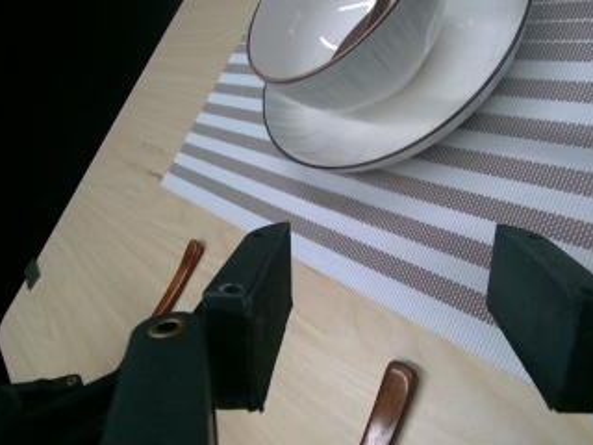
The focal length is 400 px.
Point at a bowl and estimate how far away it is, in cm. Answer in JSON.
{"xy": [367, 45], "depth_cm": 18.1}
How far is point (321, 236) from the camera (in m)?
0.252
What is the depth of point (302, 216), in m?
0.268
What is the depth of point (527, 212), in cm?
18.7
